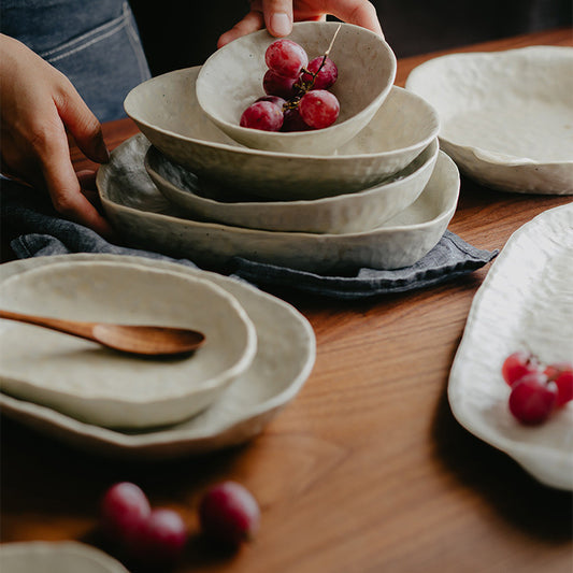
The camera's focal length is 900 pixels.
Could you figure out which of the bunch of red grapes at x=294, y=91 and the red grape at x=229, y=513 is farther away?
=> the bunch of red grapes
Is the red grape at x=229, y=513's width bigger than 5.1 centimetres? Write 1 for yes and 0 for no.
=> 0
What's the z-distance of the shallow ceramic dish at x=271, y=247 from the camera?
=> 48.5 centimetres
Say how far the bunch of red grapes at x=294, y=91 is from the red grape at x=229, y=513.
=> 27.3 centimetres
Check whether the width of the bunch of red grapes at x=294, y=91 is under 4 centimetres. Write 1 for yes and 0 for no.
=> 0
